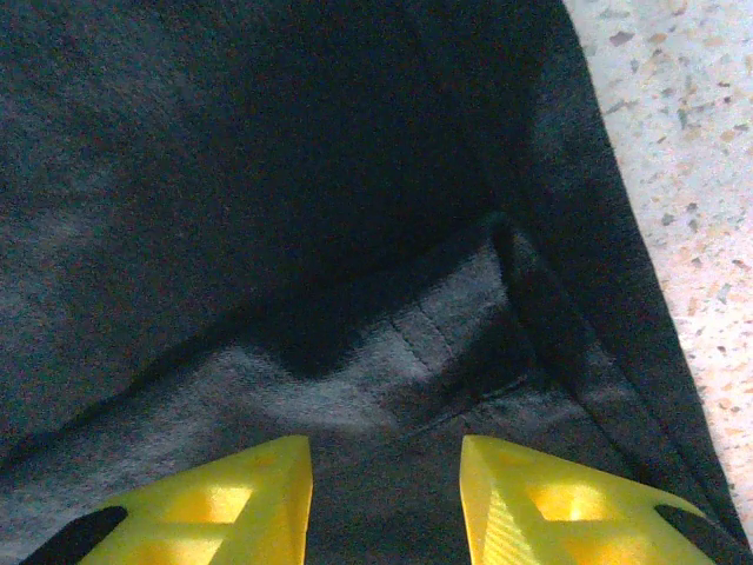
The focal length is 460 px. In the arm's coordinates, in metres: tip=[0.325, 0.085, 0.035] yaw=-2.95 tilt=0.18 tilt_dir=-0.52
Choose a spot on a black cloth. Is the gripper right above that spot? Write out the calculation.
Black cloth: at (335, 223)
Going straight down, the gripper lands at: (395, 408)
Offset right in the picture ≈ -0.014 m
Offset up in the picture ≈ 0.043 m
Picture right, in the arm's axes = (cos(yaw), sin(yaw)) = (cos(-2.95), sin(-2.95)) = (-0.982, -0.190)
Picture up, in the arm's axes = (-sin(yaw), cos(yaw)) = (0.190, -0.982)
Move = offset right × picture right + offset up × picture up = -0.014 × (-0.982, -0.190) + 0.043 × (0.190, -0.982) = (0.022, -0.040) m
Goal = tip + move = (0.325, 0.085) + (0.022, -0.040) = (0.347, 0.045) m
Length of the move = √(0.022² + (-0.040)²) = 0.046 m
Lined up (within 0.02 m)? 0.046 ≥ 0.02, so no
